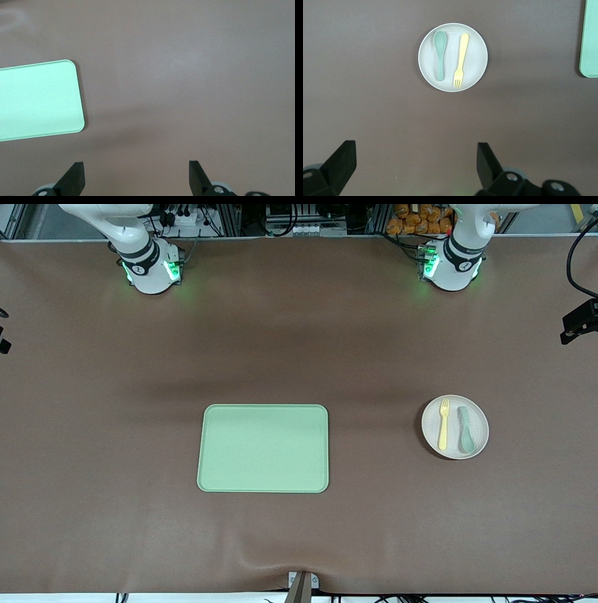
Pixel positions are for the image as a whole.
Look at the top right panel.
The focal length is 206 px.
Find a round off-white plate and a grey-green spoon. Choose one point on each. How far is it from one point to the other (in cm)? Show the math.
Round off-white plate: pixel (479, 45), depth ≈ 60.0 cm
Grey-green spoon: pixel (439, 54), depth ≈ 60.2 cm
Offset in the image plane ≈ 11.9 cm
Depth offset = 60.2 - 60.0 = 0.2 cm
Straight-line distance = √(offset in the image plane² + depth offset²) = √(11.9² + 0.2²) = 11.9 cm
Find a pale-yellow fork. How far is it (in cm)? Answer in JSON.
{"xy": [460, 59], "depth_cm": 60.7}
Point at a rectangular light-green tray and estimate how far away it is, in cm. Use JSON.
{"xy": [590, 32], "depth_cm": 58.3}
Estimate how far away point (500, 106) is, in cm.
63.8
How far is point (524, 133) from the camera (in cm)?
65.0
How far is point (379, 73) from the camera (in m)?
0.633
